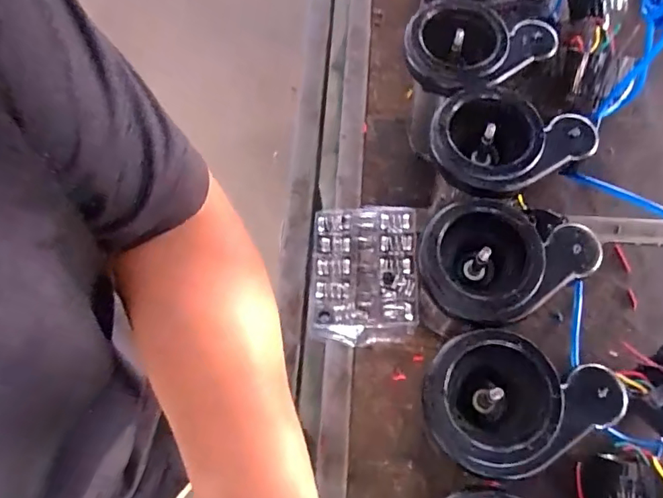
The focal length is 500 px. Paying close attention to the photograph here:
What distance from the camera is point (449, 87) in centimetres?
53.4

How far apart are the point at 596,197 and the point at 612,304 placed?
0.146 meters

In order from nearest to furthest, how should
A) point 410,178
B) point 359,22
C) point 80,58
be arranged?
point 80,58 → point 410,178 → point 359,22

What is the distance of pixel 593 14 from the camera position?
760 mm

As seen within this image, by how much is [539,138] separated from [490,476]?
32.0 centimetres

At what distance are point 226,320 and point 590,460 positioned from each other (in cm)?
43.4

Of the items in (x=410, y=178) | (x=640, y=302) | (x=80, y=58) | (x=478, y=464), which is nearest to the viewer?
(x=80, y=58)

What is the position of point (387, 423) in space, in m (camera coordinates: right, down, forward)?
(0.067, 0.204, 0.575)

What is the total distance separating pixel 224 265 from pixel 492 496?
0.264 metres

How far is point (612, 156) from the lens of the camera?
0.685 metres

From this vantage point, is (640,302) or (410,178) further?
(410,178)

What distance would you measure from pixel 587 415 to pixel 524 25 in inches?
16.59

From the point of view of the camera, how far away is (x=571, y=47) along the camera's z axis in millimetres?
665

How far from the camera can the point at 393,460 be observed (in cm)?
56.0

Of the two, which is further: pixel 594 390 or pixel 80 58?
pixel 594 390

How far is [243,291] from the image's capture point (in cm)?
34.0

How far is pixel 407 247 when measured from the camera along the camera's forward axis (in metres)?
0.622

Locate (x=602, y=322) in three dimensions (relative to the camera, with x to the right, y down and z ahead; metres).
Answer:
(0.365, 0.098, 0.625)

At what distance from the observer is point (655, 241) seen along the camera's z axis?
2.051 ft

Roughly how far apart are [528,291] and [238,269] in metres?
0.256

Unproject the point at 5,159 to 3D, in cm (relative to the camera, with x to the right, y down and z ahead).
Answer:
(-13.5, -3.7, 23.4)

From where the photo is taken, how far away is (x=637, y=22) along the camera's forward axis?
2.051 feet

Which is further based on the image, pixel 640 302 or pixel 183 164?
pixel 640 302
